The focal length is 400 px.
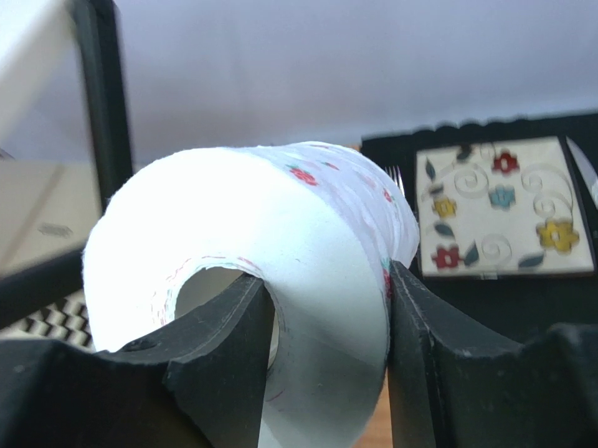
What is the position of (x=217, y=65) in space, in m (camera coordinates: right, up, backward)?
(-0.121, 0.240, -0.611)

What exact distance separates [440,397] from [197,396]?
0.139ft

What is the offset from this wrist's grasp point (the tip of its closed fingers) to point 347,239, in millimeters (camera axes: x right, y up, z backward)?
(4, 12, 40)

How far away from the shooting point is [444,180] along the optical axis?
1.905ft

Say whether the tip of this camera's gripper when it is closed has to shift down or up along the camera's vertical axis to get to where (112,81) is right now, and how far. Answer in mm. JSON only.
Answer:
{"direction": "up", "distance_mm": 107}

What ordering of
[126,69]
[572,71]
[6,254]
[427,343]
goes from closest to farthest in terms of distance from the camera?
[427,343]
[6,254]
[572,71]
[126,69]

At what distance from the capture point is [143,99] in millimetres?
686

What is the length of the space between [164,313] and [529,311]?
470mm

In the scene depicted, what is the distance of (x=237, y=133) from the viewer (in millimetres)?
736

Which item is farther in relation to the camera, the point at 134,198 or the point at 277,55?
the point at 277,55

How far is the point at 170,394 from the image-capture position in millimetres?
62

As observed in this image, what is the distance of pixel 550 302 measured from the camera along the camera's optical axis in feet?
1.512

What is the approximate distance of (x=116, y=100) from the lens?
0.265 metres

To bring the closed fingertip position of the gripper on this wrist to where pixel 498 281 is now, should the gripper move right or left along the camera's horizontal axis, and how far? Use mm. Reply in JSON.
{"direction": "right", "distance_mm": 244}

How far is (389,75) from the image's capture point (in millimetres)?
591

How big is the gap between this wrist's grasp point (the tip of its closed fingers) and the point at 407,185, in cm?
48.2

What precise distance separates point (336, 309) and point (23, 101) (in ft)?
0.732

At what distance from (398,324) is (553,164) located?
559mm

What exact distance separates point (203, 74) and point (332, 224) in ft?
1.932

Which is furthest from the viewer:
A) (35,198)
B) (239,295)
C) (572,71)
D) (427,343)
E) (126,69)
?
(126,69)

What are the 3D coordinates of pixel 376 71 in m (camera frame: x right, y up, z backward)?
(0.116, 0.227, -0.588)

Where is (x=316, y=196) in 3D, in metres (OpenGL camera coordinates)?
(0.005, 0.007, -0.108)

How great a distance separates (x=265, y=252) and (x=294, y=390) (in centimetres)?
4.4

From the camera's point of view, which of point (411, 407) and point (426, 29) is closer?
point (411, 407)

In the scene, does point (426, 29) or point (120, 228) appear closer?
point (120, 228)

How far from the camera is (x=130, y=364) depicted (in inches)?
1.99

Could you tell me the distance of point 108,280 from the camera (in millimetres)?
133
